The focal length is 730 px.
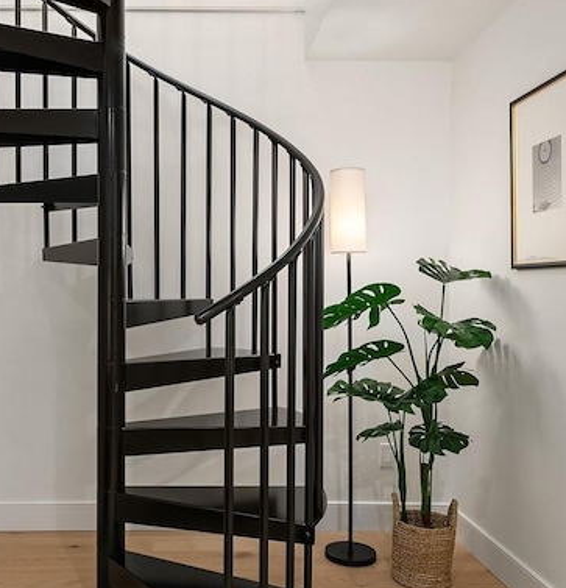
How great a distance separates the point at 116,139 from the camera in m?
2.58

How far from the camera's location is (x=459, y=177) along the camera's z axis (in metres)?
3.73

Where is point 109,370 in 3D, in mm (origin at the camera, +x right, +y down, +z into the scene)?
(-628, 276, 2634)

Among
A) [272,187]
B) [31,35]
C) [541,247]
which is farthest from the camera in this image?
[272,187]

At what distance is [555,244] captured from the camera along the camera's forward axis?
275cm

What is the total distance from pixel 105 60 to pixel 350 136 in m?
1.56

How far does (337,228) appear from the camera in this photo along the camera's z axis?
3.43m

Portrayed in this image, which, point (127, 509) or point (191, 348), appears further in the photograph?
point (191, 348)

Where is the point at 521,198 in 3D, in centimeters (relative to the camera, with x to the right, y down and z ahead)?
(94, -38, 302)

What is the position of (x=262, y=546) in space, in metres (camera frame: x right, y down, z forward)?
(-0.07, 0.74, 2.24)

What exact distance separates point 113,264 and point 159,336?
1.06 meters

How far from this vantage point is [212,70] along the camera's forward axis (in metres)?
3.64

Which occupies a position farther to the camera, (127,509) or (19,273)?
(19,273)

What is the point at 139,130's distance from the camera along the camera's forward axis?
11.8 ft

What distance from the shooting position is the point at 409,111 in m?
3.78

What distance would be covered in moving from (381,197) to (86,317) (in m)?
1.61

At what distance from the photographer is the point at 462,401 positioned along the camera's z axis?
3.72m

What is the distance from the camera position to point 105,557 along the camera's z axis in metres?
2.68

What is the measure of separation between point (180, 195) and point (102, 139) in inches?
42.9

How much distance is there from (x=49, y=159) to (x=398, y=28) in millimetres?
1757

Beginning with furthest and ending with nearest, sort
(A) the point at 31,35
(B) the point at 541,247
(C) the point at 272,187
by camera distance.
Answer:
(C) the point at 272,187, (B) the point at 541,247, (A) the point at 31,35

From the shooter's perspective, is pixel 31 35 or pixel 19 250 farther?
pixel 19 250

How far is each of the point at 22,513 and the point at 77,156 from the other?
178 centimetres
